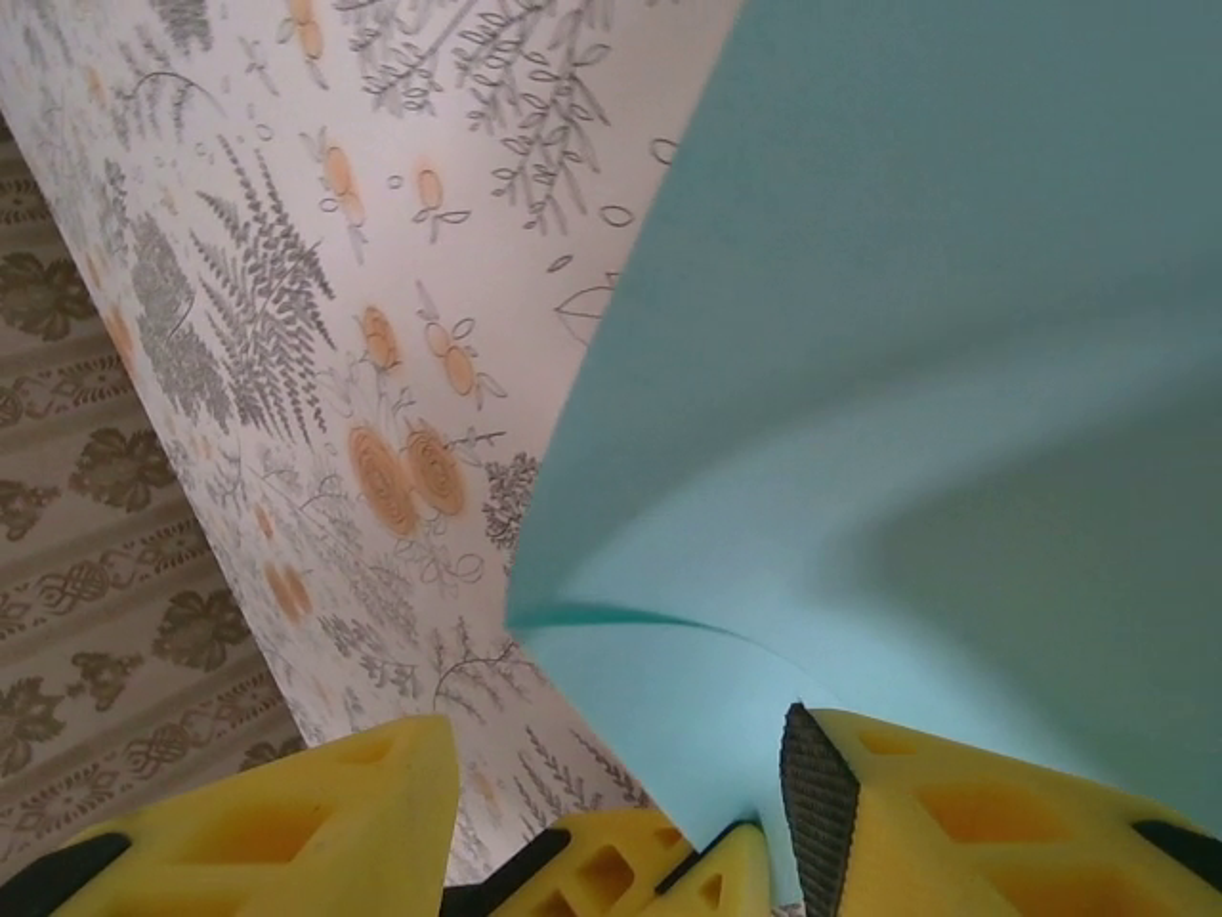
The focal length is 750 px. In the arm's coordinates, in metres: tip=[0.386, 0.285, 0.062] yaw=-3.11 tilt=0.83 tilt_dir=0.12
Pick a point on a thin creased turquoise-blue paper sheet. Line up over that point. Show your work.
Thin creased turquoise-blue paper sheet: at (884, 463)
Going straight down, the gripper lands at: (831, 583)
Gap right in the image ≈ 0.006 m
Gap up in the image ≈ 0.024 m
Image right, in the arm's axes = (cos(yaw), sin(yaw)) = (cos(-3.11), sin(-3.11)) = (-1.000, -0.032)
Image up, in the arm's axes = (-sin(yaw), cos(yaw)) = (0.032, -1.000)
Move = gap right × image right + gap up × image up = 0.006 × (-1.000, -0.032) + 0.024 × (0.032, -1.000) = (-0.005, -0.024) m
Target = tip + move = (0.386, 0.285) + (-0.005, -0.024) = (0.381, 0.261) m
Length of the move = √((-0.005)² + (-0.024)²) = 0.025 m
Lined up before the move (within 0.02 m)? 0.025 ≥ 0.02, so no
